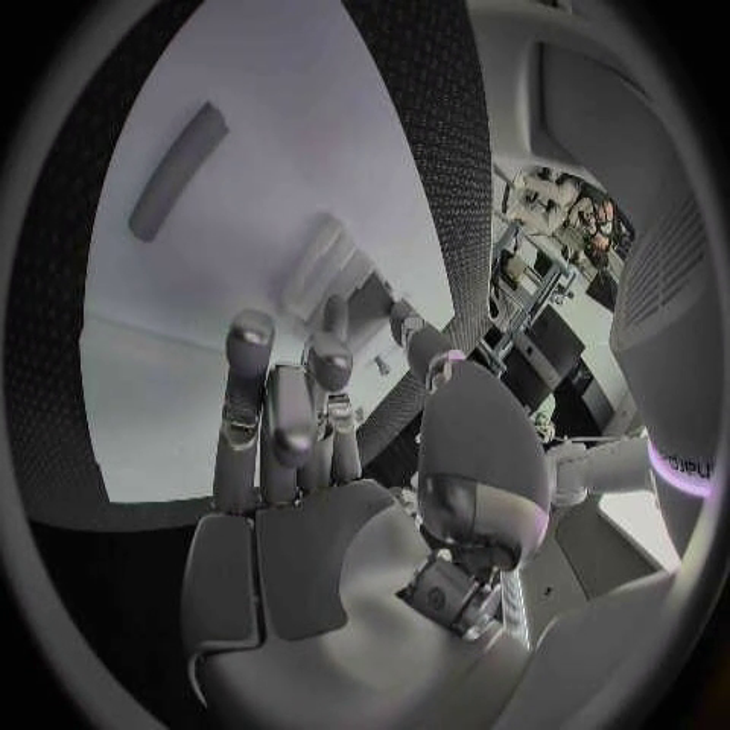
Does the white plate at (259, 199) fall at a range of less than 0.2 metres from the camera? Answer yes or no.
Yes
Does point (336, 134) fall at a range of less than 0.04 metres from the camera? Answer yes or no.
No
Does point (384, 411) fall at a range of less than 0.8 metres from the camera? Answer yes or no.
Yes
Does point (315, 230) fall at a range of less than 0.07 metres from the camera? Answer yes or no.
No
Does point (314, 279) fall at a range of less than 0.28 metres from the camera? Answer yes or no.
Yes
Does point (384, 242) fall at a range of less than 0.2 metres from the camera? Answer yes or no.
Yes
